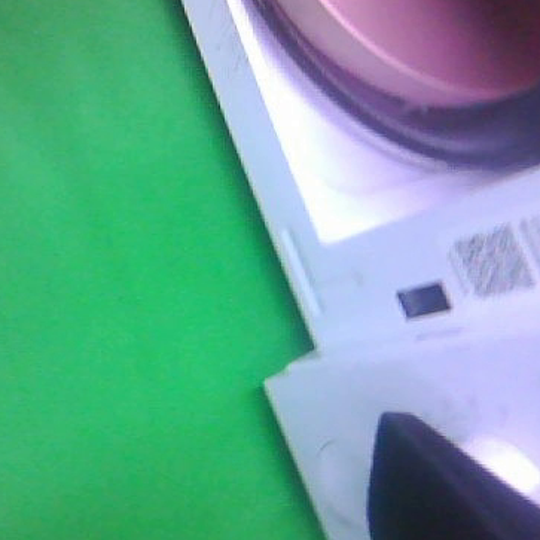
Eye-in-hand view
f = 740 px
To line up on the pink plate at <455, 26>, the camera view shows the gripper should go up.
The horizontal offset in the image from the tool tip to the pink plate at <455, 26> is 13.3 centimetres right.
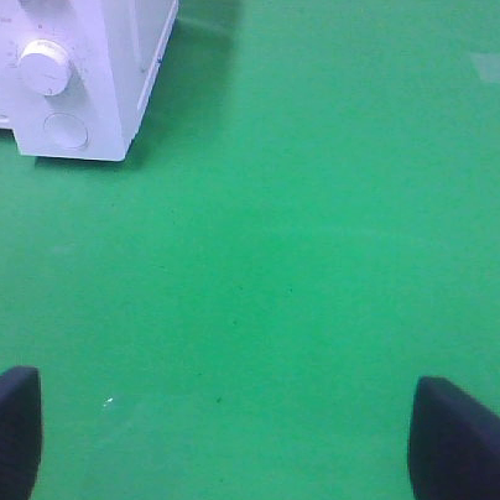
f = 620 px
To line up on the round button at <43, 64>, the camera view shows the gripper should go up.
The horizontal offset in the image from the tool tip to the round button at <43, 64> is 12.7 centimetres left.
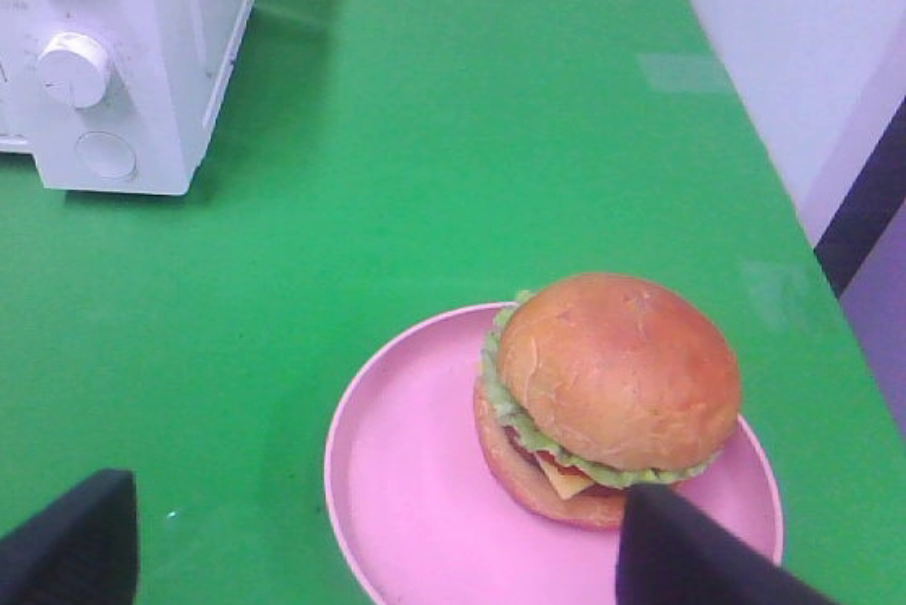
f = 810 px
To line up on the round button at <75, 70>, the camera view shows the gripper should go up.
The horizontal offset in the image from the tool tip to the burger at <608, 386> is 9.3 centimetres right.
